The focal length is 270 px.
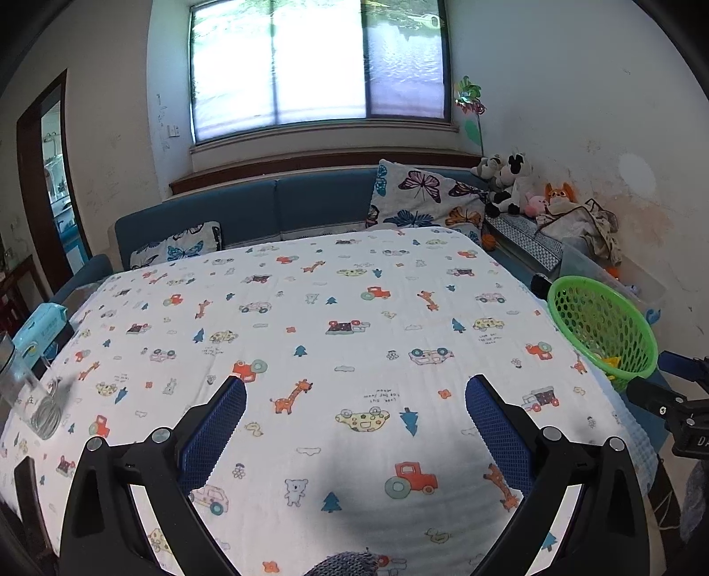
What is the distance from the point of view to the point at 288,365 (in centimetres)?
30.9

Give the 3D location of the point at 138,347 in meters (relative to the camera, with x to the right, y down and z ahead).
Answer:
(-0.346, 0.073, 0.335)

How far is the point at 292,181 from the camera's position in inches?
48.27

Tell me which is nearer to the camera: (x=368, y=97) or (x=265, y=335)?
(x=265, y=335)

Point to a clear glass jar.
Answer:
(27,390)

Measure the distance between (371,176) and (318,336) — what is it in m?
1.124

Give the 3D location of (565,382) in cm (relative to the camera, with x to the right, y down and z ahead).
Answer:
(26.0, 10.0, 25.0)

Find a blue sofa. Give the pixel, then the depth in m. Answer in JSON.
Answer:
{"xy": [275, 208], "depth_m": 1.266}

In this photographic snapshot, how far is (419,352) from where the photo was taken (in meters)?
0.317

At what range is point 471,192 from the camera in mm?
1238

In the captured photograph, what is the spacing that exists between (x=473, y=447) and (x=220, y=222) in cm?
141.6

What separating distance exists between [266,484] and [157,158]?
1.758 m

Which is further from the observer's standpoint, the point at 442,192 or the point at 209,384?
the point at 442,192

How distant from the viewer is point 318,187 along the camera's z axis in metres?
1.249

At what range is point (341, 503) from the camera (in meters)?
0.178

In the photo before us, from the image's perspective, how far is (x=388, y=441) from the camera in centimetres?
22.7

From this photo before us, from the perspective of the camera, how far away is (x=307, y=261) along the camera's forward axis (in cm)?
52.9

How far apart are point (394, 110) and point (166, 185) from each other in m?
1.726

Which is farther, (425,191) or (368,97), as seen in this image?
(368,97)

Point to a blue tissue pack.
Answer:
[42, 326]
